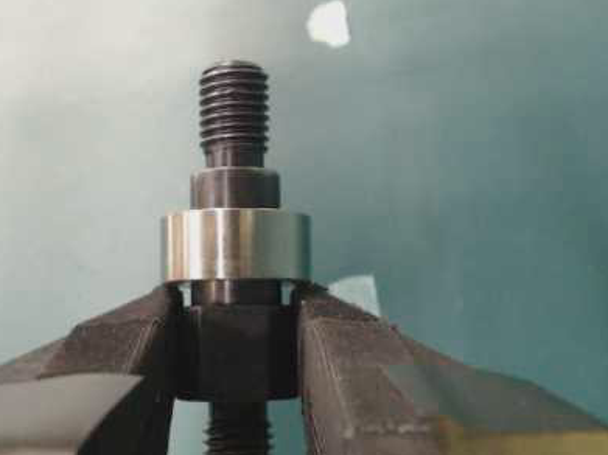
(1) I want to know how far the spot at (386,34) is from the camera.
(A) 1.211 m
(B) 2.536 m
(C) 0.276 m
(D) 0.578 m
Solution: (C)
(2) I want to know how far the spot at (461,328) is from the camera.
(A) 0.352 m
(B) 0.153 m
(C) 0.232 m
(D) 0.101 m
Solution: (C)
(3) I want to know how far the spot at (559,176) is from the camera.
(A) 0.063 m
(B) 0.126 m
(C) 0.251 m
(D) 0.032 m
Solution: (C)
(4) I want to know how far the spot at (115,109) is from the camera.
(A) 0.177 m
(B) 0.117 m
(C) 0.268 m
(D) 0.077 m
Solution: (C)
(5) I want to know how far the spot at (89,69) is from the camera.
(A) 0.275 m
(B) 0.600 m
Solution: (A)
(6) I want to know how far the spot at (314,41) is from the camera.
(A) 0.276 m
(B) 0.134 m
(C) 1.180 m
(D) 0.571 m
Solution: (A)
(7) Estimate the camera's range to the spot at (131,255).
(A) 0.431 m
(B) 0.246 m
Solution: (B)
